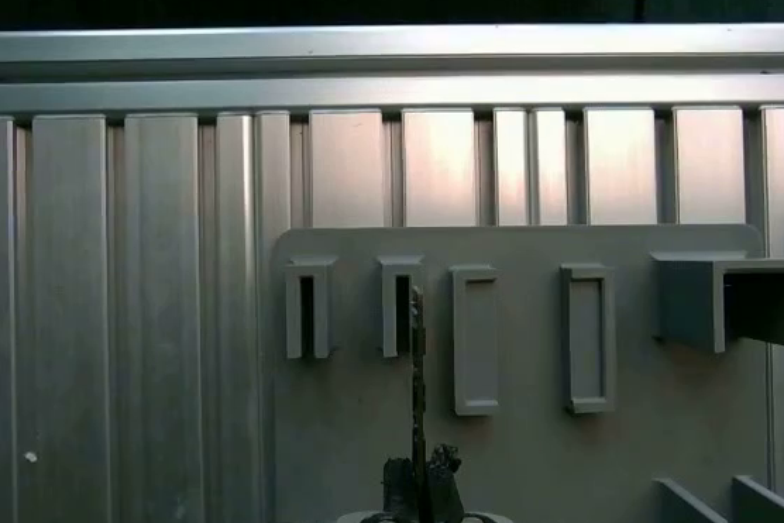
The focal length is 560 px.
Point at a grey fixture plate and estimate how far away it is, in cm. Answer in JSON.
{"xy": [544, 467], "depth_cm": 23.4}
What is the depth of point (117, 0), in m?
1.060
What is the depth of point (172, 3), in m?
1.060
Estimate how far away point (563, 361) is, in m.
0.232
